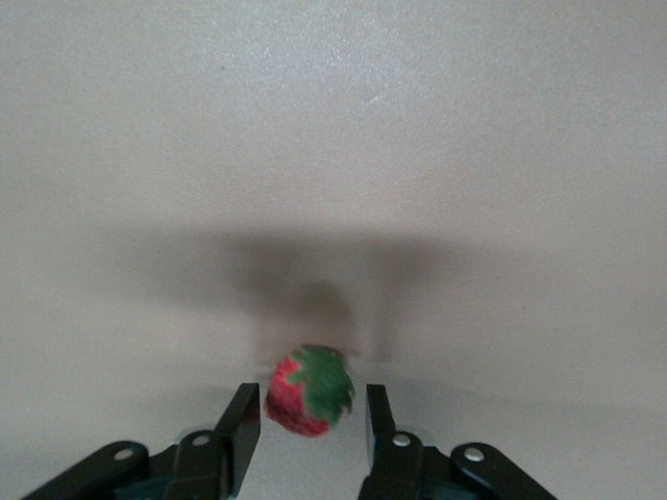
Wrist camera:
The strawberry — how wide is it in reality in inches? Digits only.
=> 1.2
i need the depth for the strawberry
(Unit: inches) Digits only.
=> 5.4
